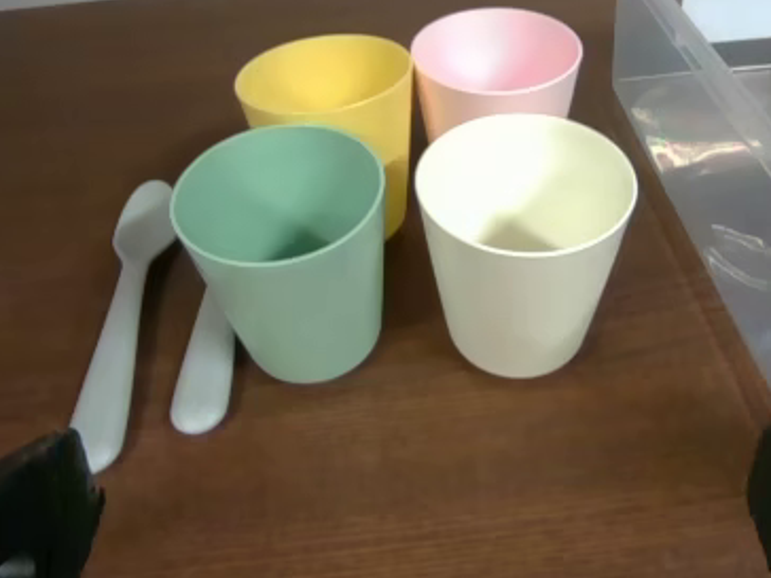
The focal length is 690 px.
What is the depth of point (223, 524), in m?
0.239
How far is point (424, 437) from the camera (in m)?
0.260
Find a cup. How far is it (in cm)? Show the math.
Location: (280, 195)
Edges: (277, 128), (277, 377)
Span in the image = 377 - 128 = 249 px
Actual span ≈ 9.4 cm
Depth = focal length * actual span / span in the image = 690 * 9.4 / 249 = 26.0 cm
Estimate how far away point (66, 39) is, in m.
0.529
